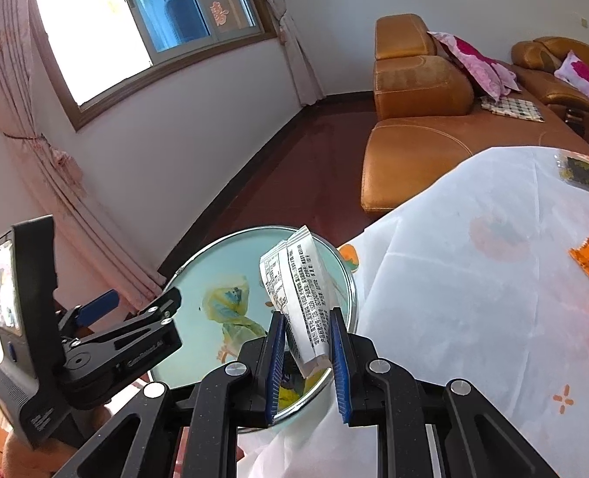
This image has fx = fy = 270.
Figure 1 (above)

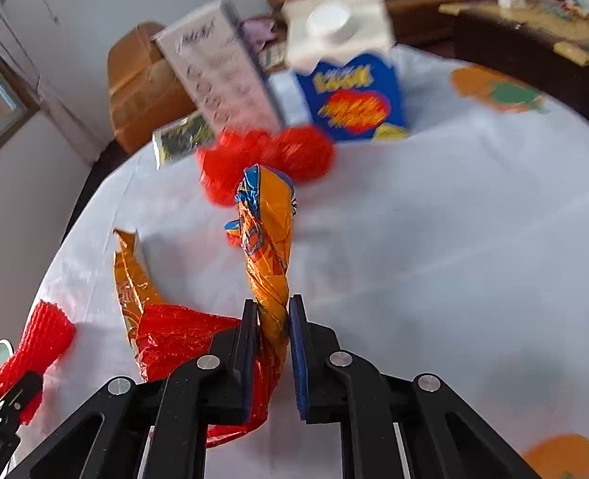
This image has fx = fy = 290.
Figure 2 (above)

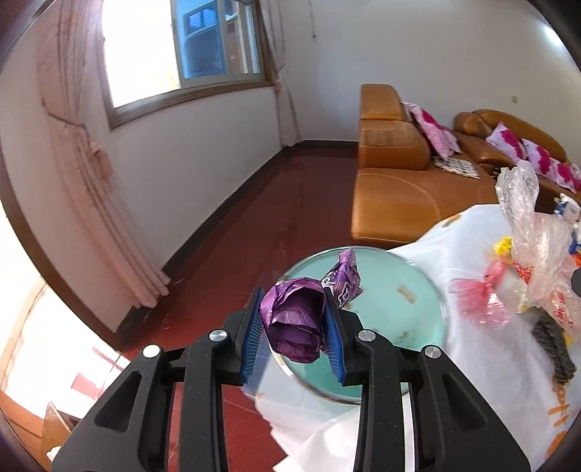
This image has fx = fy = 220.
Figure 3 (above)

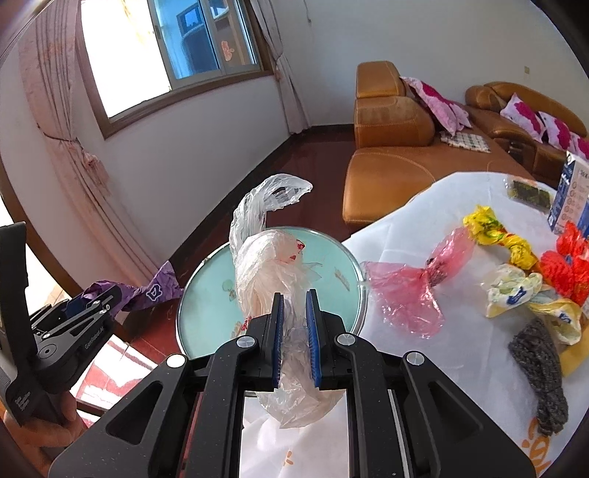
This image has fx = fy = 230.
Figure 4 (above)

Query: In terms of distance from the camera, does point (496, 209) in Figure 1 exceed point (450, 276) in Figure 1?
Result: Yes.
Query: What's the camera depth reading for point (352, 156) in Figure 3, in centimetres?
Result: 239.1 cm.
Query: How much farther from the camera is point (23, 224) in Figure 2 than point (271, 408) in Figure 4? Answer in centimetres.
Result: 103.5 cm.
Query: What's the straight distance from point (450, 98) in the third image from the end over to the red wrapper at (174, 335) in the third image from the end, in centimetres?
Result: 25.3 cm.
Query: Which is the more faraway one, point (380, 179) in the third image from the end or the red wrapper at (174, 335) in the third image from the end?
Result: Point (380, 179) in the third image from the end.
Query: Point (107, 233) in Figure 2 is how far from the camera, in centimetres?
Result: 24.5 cm.
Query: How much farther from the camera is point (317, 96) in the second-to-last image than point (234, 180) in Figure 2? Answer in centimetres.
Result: 196.8 cm.
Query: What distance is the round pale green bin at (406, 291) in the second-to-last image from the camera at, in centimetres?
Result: 28.4 cm.
